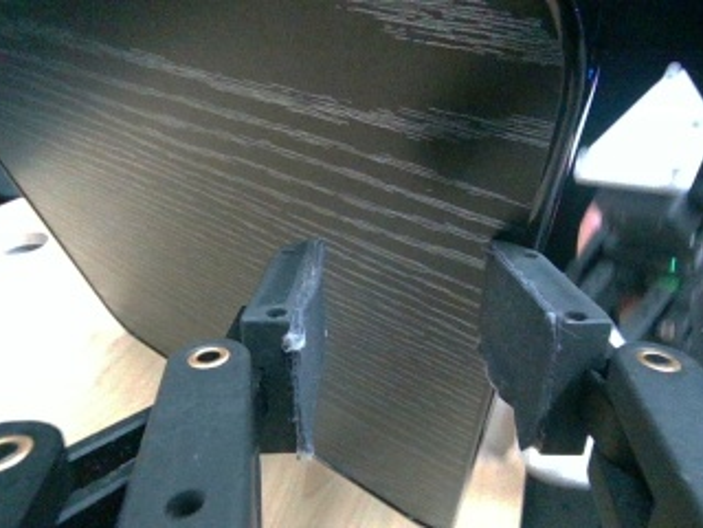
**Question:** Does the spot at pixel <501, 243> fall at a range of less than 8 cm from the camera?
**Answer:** No.

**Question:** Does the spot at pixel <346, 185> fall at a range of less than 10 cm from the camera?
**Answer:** No.

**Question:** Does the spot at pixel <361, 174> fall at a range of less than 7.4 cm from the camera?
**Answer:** No.

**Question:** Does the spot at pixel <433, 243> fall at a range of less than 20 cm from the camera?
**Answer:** Yes.

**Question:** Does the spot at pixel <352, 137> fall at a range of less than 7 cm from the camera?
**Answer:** No.

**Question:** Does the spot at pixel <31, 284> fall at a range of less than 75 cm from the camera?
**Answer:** Yes.

